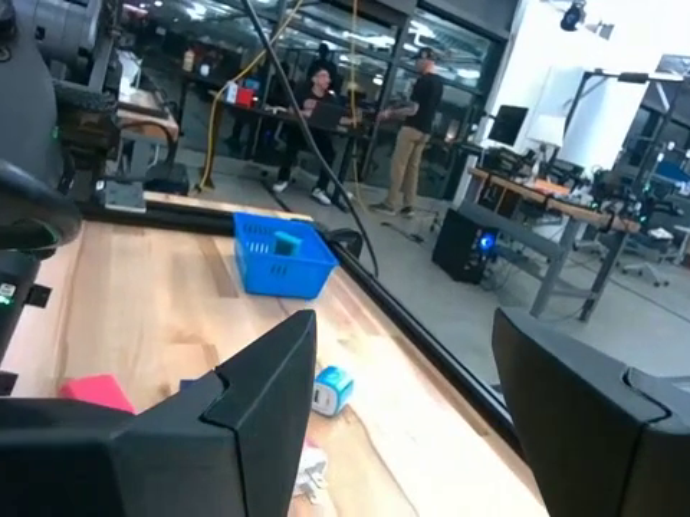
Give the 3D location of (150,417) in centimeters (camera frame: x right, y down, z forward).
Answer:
(-2.5, 2.1, 6.2)

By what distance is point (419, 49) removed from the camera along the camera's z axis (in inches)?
203.89

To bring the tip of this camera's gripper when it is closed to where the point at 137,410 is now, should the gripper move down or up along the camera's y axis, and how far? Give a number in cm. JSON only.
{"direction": "down", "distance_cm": 9.1}

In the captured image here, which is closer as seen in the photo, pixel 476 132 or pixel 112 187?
pixel 112 187

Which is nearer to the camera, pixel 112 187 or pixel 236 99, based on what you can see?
pixel 112 187

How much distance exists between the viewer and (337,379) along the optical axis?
1.282 ft

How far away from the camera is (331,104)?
180.44 inches

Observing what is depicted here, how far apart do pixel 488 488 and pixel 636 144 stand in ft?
16.193

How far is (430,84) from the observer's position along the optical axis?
477.0 centimetres

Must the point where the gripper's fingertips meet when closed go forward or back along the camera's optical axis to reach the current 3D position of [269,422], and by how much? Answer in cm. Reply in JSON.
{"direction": "back", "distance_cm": 3.6}

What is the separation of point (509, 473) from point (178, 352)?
0.990 ft

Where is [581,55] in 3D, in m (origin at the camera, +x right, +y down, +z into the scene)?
(2.773, -2.386, 5.258)

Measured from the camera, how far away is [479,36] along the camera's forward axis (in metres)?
5.383

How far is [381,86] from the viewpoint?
199.62 inches

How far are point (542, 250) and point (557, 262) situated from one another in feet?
0.492

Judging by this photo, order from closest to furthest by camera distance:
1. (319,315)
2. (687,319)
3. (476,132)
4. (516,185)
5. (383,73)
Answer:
(319,315)
(516,185)
(687,319)
(383,73)
(476,132)

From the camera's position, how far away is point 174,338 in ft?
1.439

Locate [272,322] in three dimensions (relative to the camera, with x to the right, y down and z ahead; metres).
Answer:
(-0.078, 0.069, 0.516)

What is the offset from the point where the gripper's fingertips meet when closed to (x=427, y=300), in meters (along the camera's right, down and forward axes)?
(0.526, 0.256, 2.917)

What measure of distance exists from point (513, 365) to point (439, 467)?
31.7cm

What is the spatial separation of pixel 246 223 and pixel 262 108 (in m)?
3.793

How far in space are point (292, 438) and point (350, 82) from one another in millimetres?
5084

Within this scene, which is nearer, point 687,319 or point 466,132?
point 687,319

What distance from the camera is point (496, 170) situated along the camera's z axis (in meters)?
3.893

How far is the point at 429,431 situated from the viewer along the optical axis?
1.340 ft

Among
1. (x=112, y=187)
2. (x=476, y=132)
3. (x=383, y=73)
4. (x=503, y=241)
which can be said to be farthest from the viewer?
(x=476, y=132)

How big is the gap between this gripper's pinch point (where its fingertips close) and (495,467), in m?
0.339
